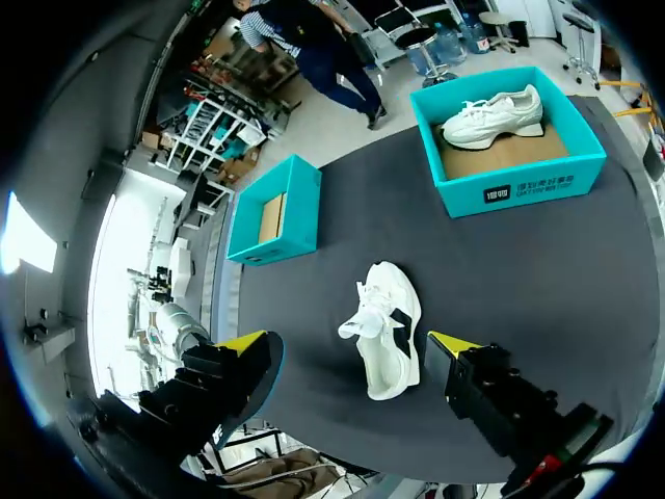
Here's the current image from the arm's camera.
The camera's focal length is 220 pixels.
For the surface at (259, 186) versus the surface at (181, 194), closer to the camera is the surface at (259, 186).
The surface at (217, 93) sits 2.04 m from the camera.
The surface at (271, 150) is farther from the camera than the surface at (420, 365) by 2.56 m.
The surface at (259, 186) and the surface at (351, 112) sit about 1.85 m from each other.
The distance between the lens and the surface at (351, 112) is 2.05 m.
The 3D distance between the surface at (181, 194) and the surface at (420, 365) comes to 5.13 m.
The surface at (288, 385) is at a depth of 0.61 m.
